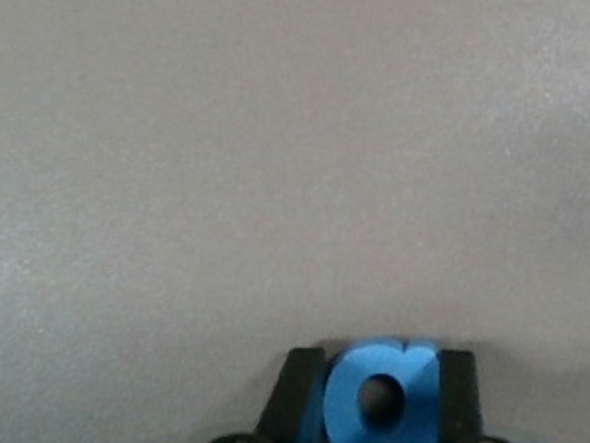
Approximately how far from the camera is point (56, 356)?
0.577ft

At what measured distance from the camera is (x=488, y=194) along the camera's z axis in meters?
0.162

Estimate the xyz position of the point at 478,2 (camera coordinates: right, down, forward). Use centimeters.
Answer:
(4.0, -4.8, 16.2)

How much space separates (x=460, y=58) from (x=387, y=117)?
2.1cm

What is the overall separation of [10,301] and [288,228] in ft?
0.198

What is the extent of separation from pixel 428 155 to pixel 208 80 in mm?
51

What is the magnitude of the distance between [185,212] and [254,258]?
1.8 cm

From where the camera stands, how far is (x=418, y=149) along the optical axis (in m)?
0.164

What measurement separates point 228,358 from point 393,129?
2.34 inches

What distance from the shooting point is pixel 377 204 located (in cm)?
16.5

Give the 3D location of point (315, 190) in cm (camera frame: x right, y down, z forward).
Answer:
(0.5, -0.7, 16.7)

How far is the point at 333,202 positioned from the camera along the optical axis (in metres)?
0.167

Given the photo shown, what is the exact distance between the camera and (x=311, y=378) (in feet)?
0.515

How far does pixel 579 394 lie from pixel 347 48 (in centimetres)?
8.9

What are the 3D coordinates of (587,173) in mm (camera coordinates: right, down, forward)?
(63, -10, 158)

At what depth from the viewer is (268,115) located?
169mm

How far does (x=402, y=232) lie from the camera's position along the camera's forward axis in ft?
0.540

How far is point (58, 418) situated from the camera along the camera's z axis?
0.577 feet
